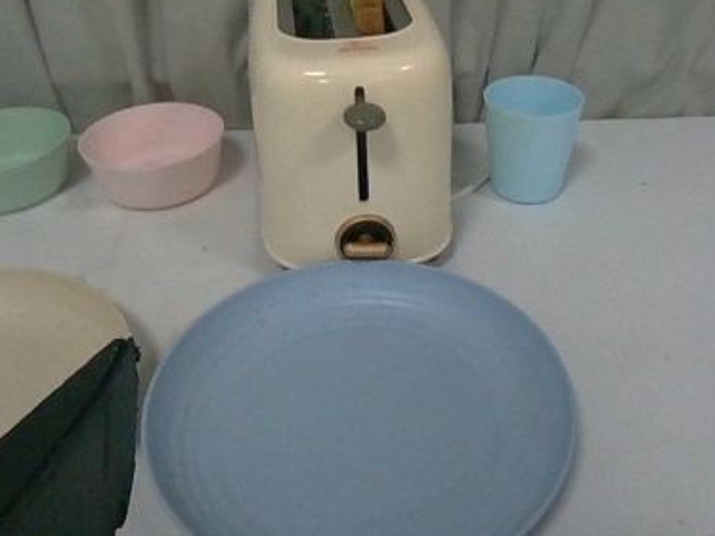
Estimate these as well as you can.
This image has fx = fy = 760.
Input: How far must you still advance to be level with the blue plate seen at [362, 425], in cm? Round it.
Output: The blue plate seen at [362, 425]: 21 centimeters.
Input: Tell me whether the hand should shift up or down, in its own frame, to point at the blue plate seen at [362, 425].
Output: It's down.
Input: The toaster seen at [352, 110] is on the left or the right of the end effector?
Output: I'm going with left.
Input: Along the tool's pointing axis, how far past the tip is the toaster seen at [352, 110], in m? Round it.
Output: 0.32 meters ahead.
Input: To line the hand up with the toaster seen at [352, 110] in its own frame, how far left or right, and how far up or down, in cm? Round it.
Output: Move 1 centimeter left and 12 centimeters down.
